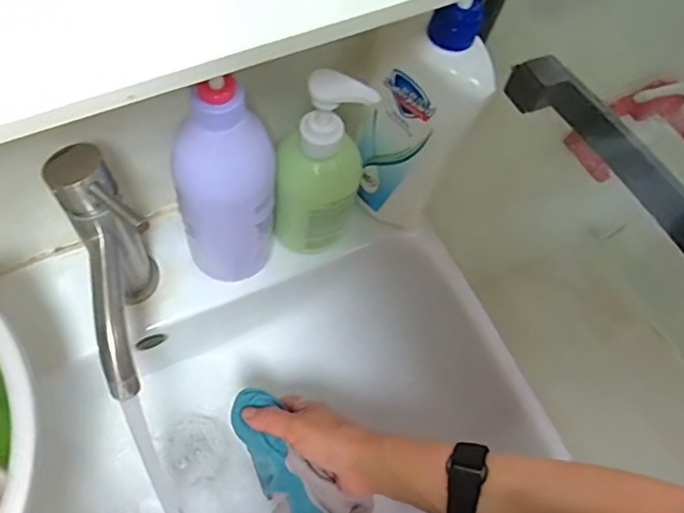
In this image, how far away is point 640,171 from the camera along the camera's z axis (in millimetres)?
456

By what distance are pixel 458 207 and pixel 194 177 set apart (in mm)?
340

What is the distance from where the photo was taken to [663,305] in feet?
1.866

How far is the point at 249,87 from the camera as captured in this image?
19.55 inches

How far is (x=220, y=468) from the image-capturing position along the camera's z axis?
0.611m

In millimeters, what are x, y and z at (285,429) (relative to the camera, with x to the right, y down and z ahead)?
(-50, 149, 489)

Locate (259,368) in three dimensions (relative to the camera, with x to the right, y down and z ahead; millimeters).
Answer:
(-95, 128, 645)

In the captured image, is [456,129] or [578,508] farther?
[456,129]

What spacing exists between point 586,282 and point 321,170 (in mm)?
298

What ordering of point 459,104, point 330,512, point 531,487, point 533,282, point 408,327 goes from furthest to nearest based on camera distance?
point 533,282 → point 408,327 → point 330,512 → point 459,104 → point 531,487

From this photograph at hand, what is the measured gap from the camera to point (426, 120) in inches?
18.88

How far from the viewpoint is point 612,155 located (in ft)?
1.550

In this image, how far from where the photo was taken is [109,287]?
408 millimetres

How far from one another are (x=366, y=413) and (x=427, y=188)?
245 mm

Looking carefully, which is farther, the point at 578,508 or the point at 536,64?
the point at 536,64

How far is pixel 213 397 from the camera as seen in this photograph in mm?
637

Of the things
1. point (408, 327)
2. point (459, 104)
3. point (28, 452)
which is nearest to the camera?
point (28, 452)

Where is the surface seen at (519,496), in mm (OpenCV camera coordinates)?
(119, 163, 405)

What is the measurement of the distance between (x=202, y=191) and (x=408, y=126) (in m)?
0.189

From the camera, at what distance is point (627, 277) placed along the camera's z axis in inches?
22.39

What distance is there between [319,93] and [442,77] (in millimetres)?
94

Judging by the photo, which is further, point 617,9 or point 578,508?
point 617,9

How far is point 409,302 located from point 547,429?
0.167 m
